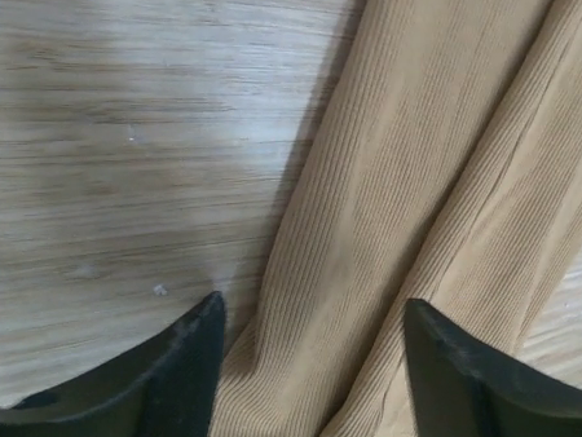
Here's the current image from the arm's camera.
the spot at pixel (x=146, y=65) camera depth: 12 centimeters
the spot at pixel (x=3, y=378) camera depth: 13 centimeters
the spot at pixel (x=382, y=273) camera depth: 18 centimeters
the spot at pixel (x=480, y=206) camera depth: 18 centimeters
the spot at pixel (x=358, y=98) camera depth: 15 centimeters
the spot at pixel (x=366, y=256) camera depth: 17 centimeters
